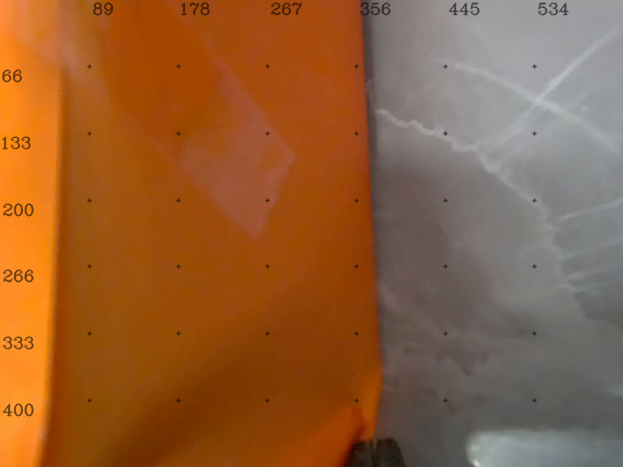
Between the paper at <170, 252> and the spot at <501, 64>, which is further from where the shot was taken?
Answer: The spot at <501, 64>.
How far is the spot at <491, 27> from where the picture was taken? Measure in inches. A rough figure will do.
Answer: ~3 inches.
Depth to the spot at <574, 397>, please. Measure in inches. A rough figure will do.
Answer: ~3 inches.
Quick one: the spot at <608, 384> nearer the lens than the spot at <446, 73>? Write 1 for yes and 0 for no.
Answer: 1
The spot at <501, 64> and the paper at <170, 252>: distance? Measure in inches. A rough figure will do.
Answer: ~3 inches.
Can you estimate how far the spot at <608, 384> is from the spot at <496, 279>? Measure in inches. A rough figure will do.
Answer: ~1 inch.
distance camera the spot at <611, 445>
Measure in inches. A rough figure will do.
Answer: ~3 inches.
